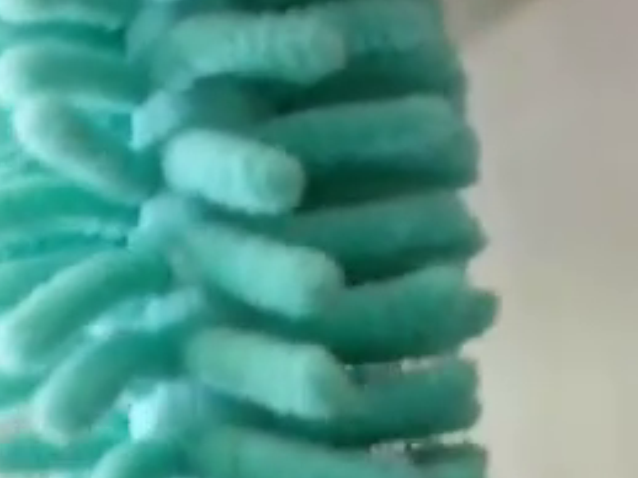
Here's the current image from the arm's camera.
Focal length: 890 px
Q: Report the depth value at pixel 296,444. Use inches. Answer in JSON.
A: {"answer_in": 4}
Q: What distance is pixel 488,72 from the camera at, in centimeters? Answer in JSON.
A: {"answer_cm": 61}
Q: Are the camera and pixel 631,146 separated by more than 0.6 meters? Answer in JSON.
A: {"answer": false}
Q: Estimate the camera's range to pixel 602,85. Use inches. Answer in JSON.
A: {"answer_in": 17}
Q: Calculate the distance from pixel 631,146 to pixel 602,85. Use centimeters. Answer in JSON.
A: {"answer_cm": 4}
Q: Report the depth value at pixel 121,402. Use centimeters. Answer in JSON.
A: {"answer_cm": 11}
